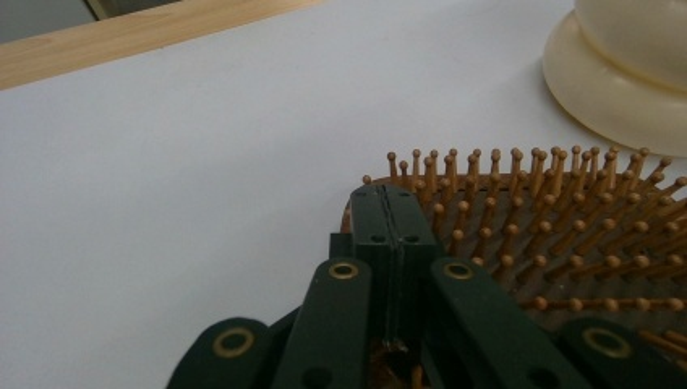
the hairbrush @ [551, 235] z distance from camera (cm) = 10.3
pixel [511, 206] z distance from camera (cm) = 10.8
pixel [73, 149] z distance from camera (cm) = 16.9
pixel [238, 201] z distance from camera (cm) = 15.2
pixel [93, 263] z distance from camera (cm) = 13.6
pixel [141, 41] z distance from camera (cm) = 25.4
